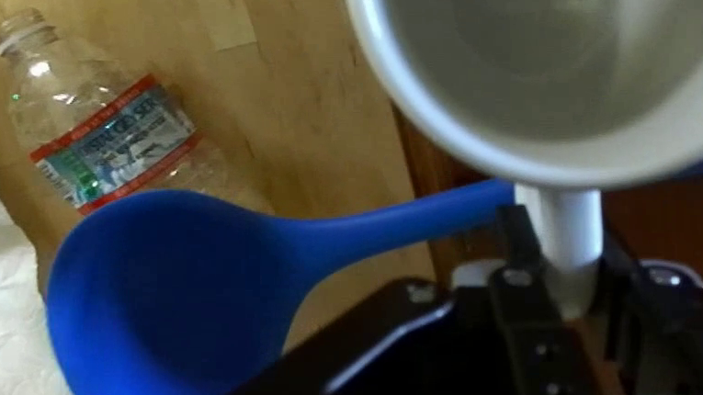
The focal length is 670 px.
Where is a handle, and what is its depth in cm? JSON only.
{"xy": [350, 239], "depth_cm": 23.7}
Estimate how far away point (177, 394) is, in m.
0.22
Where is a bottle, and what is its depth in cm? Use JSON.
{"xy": [109, 135], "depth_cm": 31.9}
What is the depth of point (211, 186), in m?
0.36
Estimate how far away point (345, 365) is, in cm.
10.1
